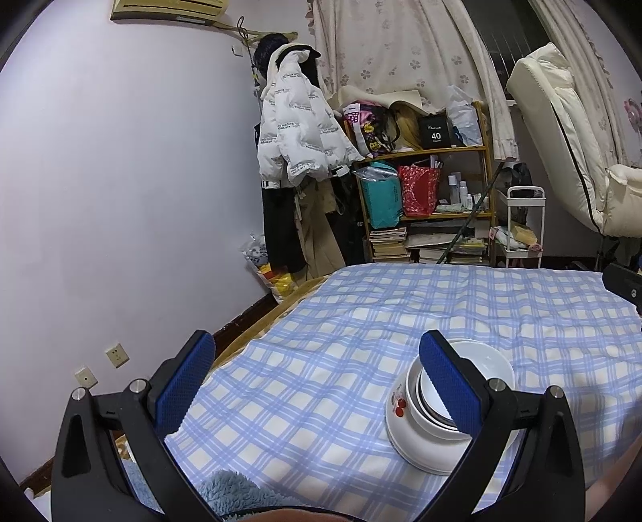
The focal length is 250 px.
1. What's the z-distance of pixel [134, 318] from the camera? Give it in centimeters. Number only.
86
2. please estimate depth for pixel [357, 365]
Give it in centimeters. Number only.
37
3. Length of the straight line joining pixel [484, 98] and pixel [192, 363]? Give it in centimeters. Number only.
156
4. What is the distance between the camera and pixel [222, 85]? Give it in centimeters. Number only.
115
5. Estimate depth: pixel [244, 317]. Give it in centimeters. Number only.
135
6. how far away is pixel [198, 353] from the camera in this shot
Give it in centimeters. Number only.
9
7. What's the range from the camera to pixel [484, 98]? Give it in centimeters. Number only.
90
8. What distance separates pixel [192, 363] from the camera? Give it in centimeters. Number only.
8
